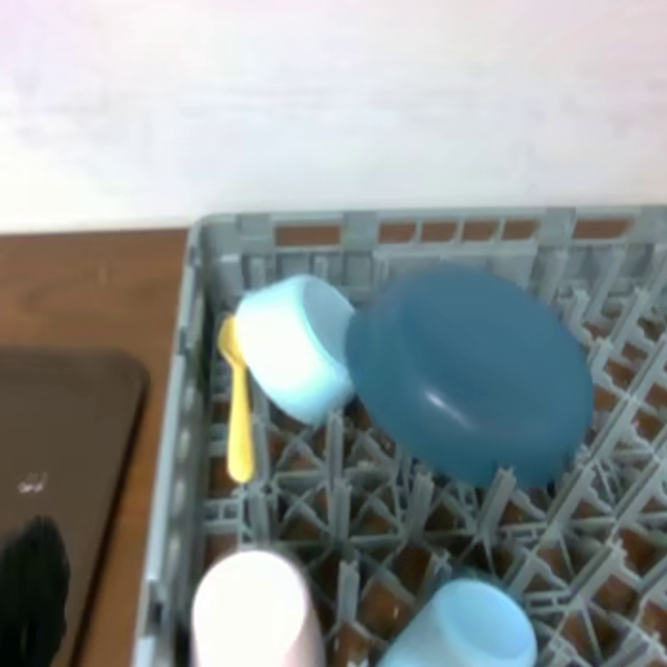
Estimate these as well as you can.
> Should the TCP slide left or right to align with the pink cup at (256, 631)?
Going by the photo, left.
> What forward distance along the tool axis separates the fingertips from the pink cup at (256, 631), in millimeters?
The pink cup at (256, 631): 138 mm.
> In the camera's picture, would you move the gripper up or down to point at the pink cup at (256, 631)?
Go down.
